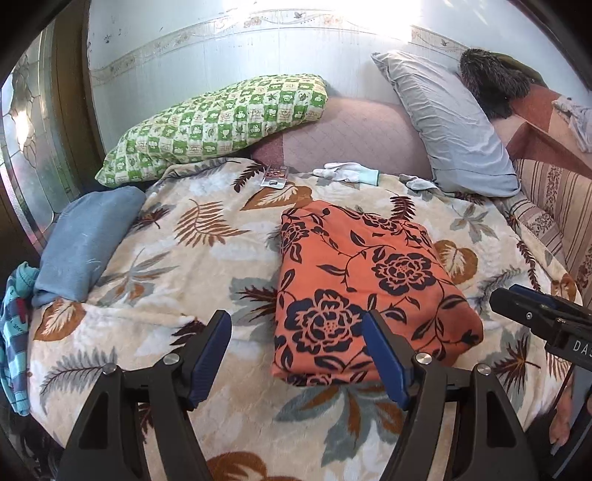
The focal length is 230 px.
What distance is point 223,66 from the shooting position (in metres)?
0.630

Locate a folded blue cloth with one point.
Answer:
[85, 240]

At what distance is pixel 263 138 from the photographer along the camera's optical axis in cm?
57.2

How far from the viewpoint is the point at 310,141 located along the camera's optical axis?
1.855 ft

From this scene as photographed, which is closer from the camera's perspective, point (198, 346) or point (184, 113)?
point (198, 346)

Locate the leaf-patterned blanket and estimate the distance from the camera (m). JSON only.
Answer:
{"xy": [177, 266], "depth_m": 0.336}

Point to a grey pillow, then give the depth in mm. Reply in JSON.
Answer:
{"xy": [447, 125], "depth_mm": 431}

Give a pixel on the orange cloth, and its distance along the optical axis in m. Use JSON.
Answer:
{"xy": [364, 292], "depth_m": 0.238}

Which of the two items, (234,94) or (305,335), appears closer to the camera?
(305,335)

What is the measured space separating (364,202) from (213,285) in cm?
36.0

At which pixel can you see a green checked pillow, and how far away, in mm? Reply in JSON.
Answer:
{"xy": [222, 122], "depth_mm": 465}

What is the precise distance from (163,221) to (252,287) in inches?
11.06

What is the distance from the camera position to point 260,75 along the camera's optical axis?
0.667 m

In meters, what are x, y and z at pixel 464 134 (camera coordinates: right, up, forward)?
(0.475, 0.335, 0.434)

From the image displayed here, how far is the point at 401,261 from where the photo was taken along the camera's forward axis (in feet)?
0.873

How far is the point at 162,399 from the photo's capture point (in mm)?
53

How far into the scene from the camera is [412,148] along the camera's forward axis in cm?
54.8

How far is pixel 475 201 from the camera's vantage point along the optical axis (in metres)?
0.476

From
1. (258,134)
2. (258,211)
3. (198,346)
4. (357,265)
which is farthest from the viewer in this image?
(258,134)

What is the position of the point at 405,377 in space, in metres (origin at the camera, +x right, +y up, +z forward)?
(0.040, -0.044, 0.066)

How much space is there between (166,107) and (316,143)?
0.737 metres

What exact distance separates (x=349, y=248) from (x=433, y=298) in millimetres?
130

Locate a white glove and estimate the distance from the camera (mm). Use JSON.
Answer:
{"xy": [346, 172], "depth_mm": 566}
